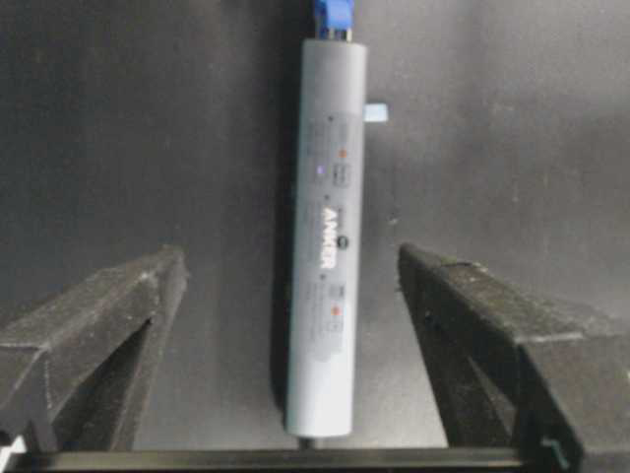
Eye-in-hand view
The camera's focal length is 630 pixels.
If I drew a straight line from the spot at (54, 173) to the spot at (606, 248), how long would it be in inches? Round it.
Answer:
About 7 in.
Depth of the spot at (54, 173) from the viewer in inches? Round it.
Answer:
About 8 in.
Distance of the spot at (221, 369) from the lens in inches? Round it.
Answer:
About 8 in.
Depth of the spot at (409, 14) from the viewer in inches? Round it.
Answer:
About 8 in.
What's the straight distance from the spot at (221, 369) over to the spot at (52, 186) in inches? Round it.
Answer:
About 3 in.
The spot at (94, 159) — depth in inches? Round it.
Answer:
About 8 in.
